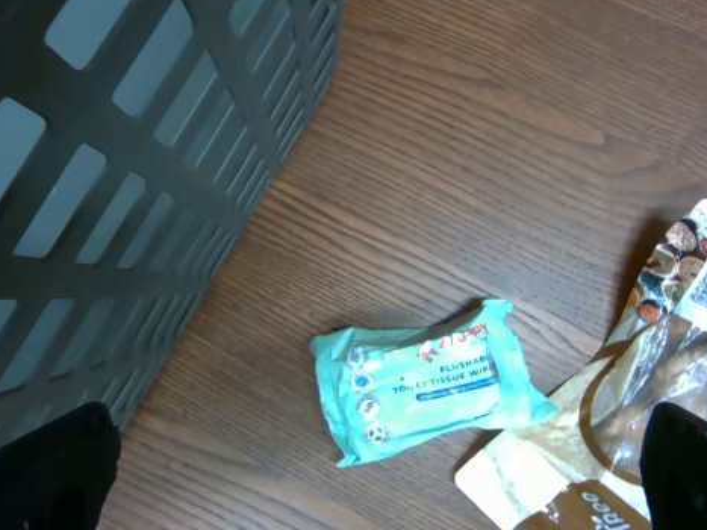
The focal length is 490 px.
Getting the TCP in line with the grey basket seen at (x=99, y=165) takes 0.07 m to the left and 0.04 m up.
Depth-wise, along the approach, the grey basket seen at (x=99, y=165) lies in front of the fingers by 0.05 m.
